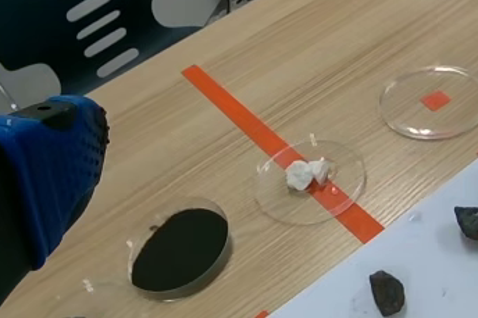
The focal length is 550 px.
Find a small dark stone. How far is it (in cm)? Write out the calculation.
Pixel: (388, 290)
Opposite edges: (381, 271), (395, 312)
Size in pixels = sqrt((395 - 381)^2 + (312 - 271)^2) = 43 px
True size ≈ 2.6 cm
Distance from the camera = focal length * true size / size in pixels = 550 * 2.6 / 43 = 33.3 cm
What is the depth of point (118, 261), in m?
0.440
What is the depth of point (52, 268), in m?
0.453
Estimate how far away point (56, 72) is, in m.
1.214
